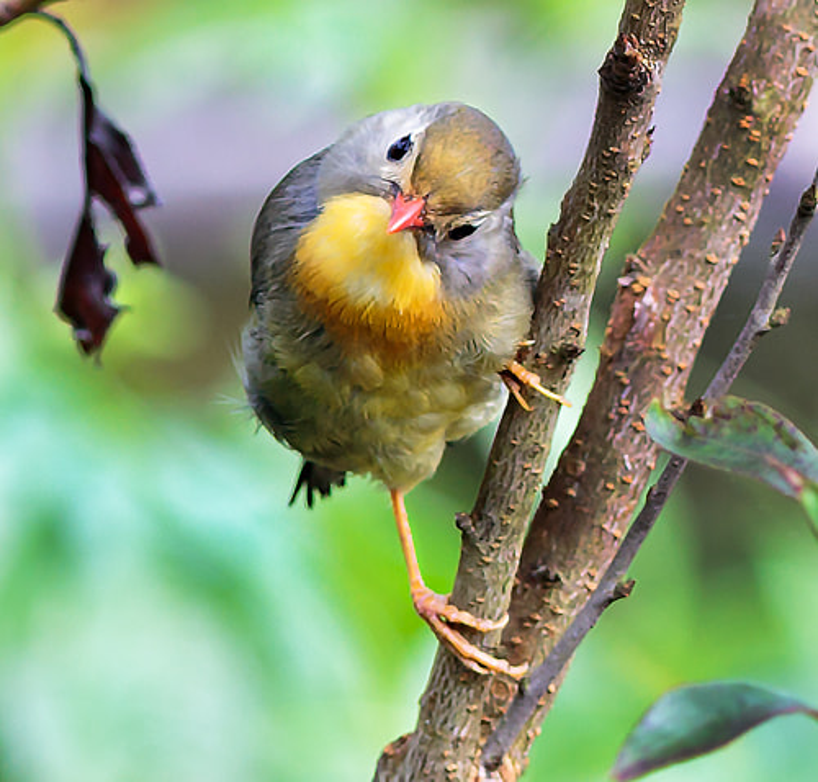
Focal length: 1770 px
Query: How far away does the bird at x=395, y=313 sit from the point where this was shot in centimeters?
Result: ~37.0 centimetres
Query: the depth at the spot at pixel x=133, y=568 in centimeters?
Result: ~44.5 centimetres
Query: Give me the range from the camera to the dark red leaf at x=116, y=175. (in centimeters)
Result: ~32.7 centimetres
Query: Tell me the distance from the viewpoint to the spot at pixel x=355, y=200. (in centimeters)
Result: ~36.9 centimetres
